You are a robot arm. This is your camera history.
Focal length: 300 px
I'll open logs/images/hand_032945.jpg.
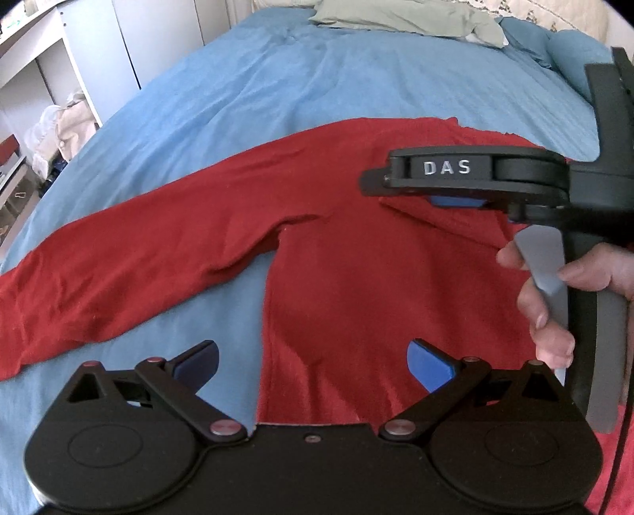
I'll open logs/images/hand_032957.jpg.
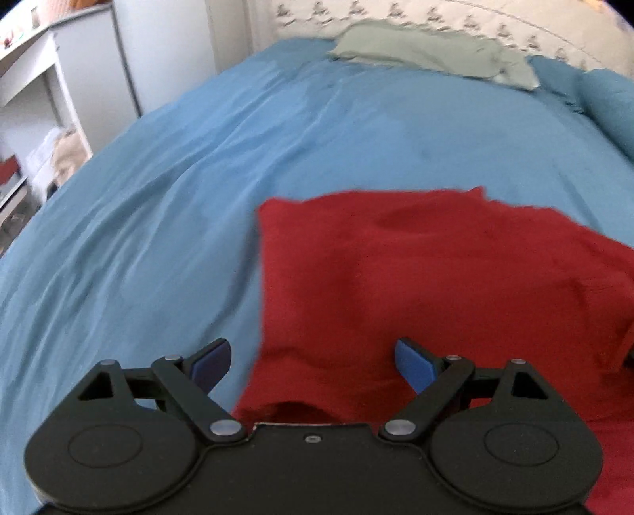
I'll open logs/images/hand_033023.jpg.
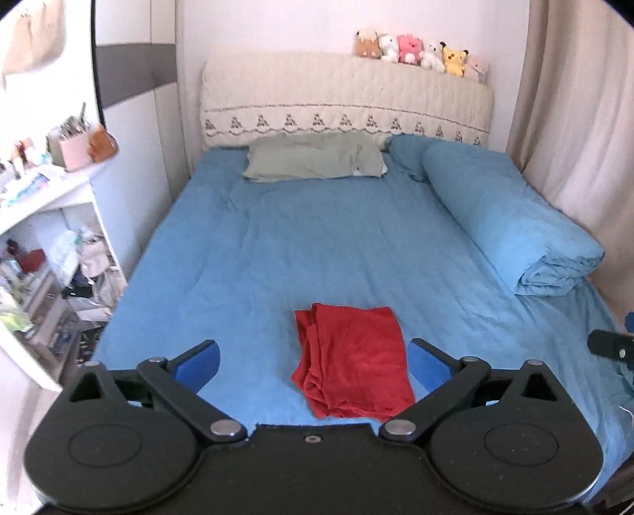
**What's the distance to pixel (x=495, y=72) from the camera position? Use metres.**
1.303 m

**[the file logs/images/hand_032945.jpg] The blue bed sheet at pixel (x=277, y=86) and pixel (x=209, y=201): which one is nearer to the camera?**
Pixel (x=209, y=201)

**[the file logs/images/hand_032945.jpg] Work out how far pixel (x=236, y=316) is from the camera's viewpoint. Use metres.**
0.193 m

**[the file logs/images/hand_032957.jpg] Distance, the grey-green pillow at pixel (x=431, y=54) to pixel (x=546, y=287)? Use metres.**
0.796 m

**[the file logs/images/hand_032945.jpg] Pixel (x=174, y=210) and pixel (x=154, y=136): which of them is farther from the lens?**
Pixel (x=154, y=136)

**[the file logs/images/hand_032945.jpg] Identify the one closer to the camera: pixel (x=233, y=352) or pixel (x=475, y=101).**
Pixel (x=233, y=352)

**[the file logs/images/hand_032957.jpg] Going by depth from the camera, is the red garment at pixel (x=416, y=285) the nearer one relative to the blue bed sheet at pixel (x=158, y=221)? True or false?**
True

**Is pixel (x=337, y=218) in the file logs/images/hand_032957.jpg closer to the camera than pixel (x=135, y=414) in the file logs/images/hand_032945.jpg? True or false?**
False

